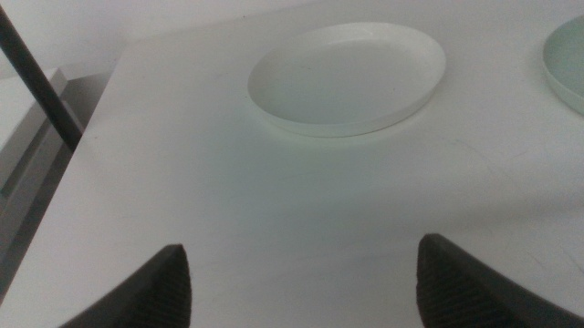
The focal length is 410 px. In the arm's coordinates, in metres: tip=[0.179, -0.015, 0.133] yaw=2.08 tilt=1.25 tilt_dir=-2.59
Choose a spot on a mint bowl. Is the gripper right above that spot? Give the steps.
Mint bowl: at (568, 63)
Where the gripper would land: below the image
Error right in the image ≈ 0.234 m
Error up in the image ≈ 0.270 m
Image right, in the arm's axes = (cos(yaw), sin(yaw)) = (cos(2.08), sin(2.08)) = (-0.487, 0.873)
Image up, in the arm's axes = (-sin(yaw), cos(yaw)) = (-0.873, -0.487)
Move = error right × image right + error up × image up = 0.234 × (-0.487, 0.873) + 0.270 × (-0.873, -0.487) = (-0.350, 0.073) m
Goal = tip + move = (0.179, -0.015) + (-0.350, 0.073) = (-0.171, 0.058) m
Distance to move = √((-0.350)² + 0.073²) = 0.358 m
Lined up (within 0.02 m)? 0.358 ≥ 0.02, so no
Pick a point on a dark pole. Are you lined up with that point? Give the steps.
Dark pole: at (37, 82)
Where the gripper would land: below the image
Error right in the image ≈ -0.244 m
Error up in the image ≈ 0.273 m
Image right, in the arm's axes = (cos(yaw), sin(yaw)) = (cos(2.08), sin(2.08)) = (-0.487, 0.873)
Image up, in the arm's axes = (-sin(yaw), cos(yaw)) = (-0.873, -0.487)
Move = error right × image right + error up × image up = -0.244 × (-0.487, 0.873) + 0.273 × (-0.873, -0.487) = (-0.120, -0.346) m
Goal = tip + move = (0.179, -0.015) + (-0.120, -0.346) = (0.059, -0.361) m
Distance to move = √((-0.120)² + (-0.346)²) = 0.366 m
Lined up (within 0.02 m)? 0.366 ≥ 0.02, so no
